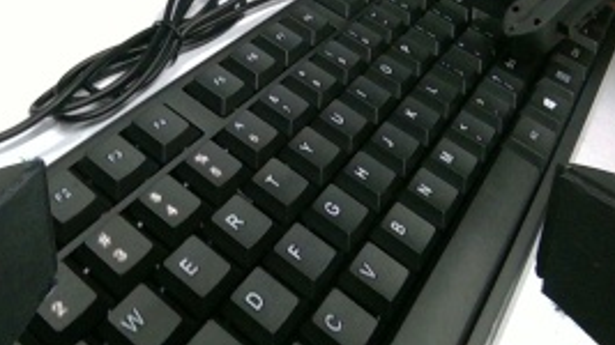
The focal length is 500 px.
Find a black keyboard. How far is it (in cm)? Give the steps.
Location: (295, 210)
Edge pixels: (129, 113), (519, 273)
Apparent span = √((519 − 129)² + (273 − 113)²) = 422 px
Physical span ≈ 13.2 cm
Depth = focal length × physical span / apparent span = 500 × 13.2 / 422 = 15.6 cm
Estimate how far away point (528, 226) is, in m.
0.165
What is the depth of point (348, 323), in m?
0.129
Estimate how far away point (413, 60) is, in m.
0.205
